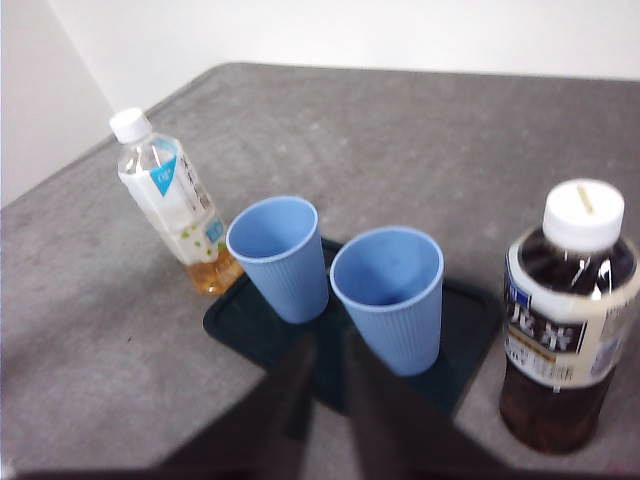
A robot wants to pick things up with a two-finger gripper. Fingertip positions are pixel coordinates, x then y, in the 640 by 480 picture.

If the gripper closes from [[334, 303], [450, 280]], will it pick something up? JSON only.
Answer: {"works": true}

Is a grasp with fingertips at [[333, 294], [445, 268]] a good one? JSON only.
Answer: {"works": true}

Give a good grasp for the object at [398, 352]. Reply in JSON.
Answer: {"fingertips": [[334, 303], [449, 278]]}

